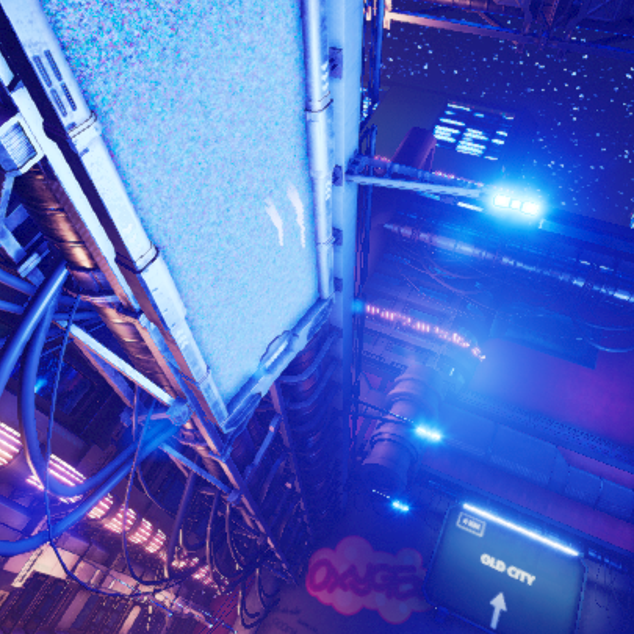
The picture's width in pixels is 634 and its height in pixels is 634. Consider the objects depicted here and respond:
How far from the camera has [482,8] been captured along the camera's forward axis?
14.4 meters

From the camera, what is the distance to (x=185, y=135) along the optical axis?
4514mm

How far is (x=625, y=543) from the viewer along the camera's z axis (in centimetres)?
2959

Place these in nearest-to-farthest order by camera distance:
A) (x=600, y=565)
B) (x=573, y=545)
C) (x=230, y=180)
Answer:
(x=230, y=180) → (x=600, y=565) → (x=573, y=545)

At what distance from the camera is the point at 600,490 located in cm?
3082

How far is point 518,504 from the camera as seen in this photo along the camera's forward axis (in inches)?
1227

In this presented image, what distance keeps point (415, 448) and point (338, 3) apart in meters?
24.6

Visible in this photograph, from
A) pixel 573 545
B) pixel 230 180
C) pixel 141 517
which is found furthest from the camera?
pixel 573 545

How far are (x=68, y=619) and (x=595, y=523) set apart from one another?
2919 cm

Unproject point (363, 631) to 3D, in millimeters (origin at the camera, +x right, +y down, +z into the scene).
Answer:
(2467, 16598, 25811)

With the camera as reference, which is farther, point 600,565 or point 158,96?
point 600,565

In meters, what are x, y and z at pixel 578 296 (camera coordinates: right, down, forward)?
(25.02, -1.85, 48.19)

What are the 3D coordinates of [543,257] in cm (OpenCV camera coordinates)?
(2061, -531, 4581)

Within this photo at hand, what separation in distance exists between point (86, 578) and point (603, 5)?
828 inches

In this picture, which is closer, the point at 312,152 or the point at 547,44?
the point at 312,152

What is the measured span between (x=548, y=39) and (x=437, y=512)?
79.9 ft

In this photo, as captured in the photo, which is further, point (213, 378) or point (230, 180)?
point (213, 378)

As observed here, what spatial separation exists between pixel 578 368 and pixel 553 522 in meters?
19.6

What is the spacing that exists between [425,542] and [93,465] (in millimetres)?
21581

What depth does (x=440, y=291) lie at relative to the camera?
51115 millimetres

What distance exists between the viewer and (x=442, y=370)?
45943mm

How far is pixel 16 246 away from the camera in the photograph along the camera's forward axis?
21.0 feet

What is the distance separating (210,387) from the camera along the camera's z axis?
6.73 meters
